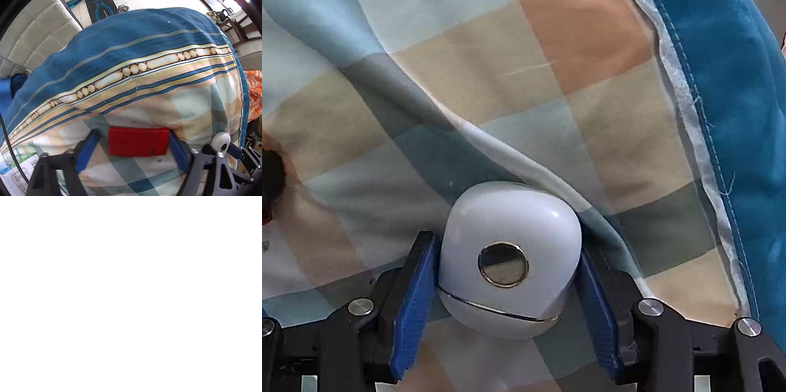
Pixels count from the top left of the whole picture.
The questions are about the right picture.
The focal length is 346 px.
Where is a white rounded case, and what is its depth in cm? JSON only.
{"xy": [510, 264], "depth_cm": 9.7}
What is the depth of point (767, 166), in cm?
9.2
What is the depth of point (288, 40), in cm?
9.0
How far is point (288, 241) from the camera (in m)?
0.12
